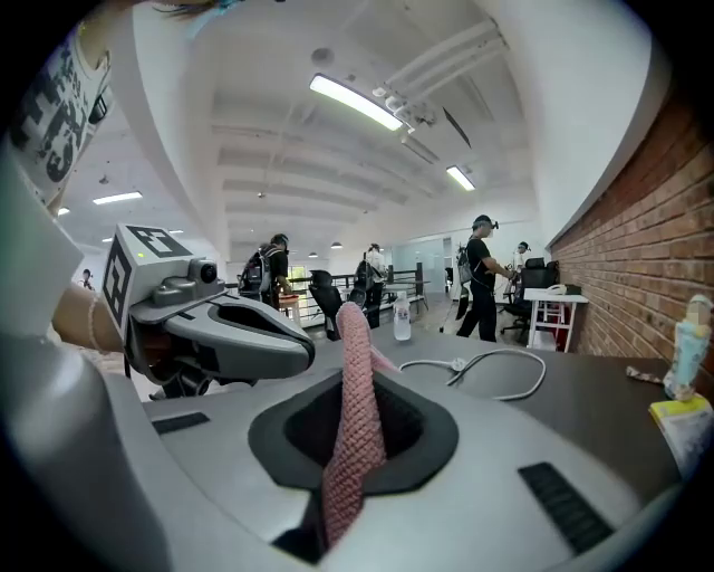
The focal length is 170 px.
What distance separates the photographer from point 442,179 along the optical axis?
3934mm

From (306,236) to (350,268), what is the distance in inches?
75.13

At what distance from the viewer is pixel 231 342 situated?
2.99 inches

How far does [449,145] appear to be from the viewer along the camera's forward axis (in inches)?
78.04

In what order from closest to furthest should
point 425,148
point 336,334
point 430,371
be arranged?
1. point 430,371
2. point 336,334
3. point 425,148

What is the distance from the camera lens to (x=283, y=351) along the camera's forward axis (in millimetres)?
89

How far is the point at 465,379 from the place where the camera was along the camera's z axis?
1.203 ft

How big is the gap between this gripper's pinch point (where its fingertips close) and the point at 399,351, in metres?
0.542

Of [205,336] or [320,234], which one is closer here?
[205,336]

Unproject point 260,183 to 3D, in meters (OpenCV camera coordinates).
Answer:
(-2.437, -2.490, 3.453)

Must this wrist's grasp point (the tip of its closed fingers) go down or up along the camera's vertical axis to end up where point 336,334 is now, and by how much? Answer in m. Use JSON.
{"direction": "down", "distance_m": 0.506}

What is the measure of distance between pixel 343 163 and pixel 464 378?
14.108 feet

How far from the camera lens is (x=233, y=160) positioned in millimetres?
2409

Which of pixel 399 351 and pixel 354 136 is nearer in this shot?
pixel 399 351

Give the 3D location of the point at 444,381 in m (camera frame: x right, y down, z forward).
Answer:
(0.223, 0.253, 0.376)

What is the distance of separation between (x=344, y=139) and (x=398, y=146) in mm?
1091

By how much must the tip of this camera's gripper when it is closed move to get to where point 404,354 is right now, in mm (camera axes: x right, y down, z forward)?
(167, 194, 450)

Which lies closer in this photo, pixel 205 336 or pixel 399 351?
pixel 205 336

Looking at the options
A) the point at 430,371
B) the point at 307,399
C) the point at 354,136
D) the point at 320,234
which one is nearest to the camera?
the point at 307,399

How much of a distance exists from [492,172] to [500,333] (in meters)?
3.552

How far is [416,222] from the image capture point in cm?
527.9

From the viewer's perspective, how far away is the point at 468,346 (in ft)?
1.782

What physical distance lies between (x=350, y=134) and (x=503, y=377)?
347.7 cm

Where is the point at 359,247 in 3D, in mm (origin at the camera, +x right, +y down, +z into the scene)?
(26, -1271, 5693)

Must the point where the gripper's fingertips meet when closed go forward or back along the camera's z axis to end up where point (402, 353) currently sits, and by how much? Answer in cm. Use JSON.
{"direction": "forward", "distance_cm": 46.0}

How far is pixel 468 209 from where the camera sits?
163.61 inches

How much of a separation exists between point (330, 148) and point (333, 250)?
3388 mm
